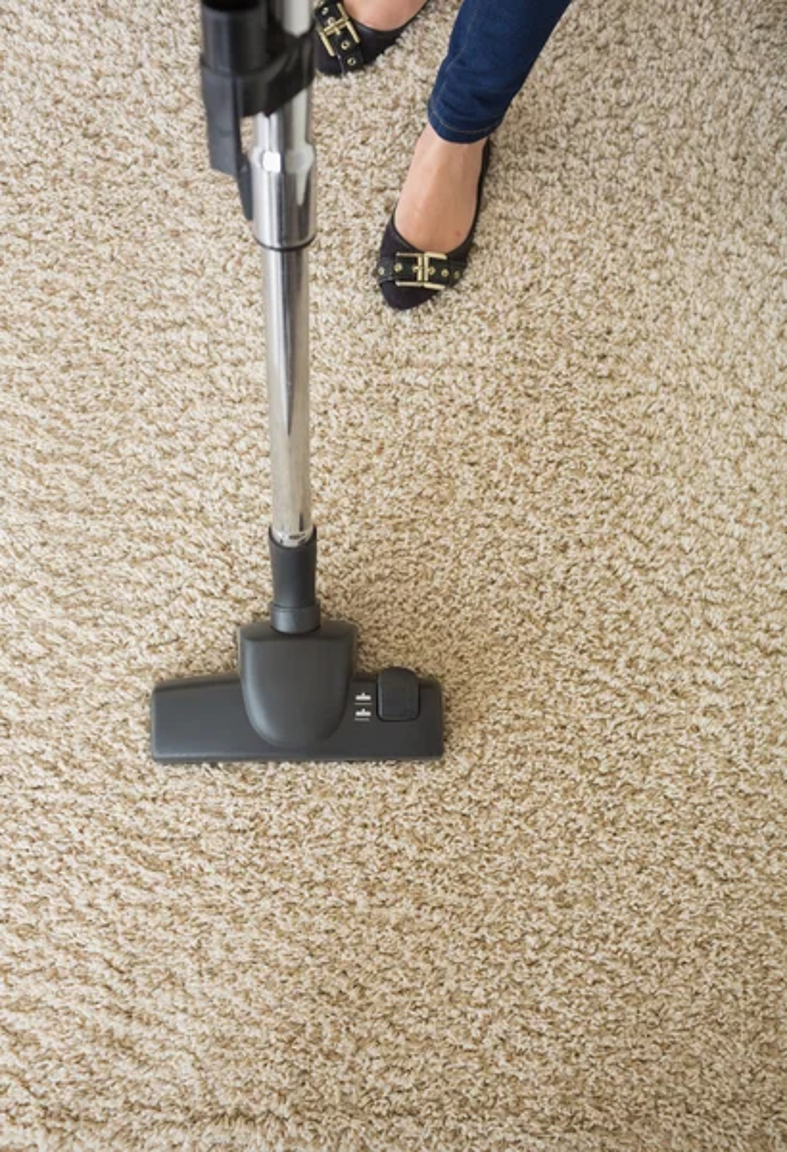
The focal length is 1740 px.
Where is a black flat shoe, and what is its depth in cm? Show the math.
Pixel: (419, 265)
Edges: (386, 302), (490, 141)
Span in pixels = √((490 − 386)² + (302 − 141)²) = 192 px
Actual span ≈ 18.5 cm
Depth = focal length × actual span / span in pixels = 1740 × 18.5 / 192 = 167.7 cm
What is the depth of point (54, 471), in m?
1.631
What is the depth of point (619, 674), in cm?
160.9
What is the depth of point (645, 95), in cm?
176.6
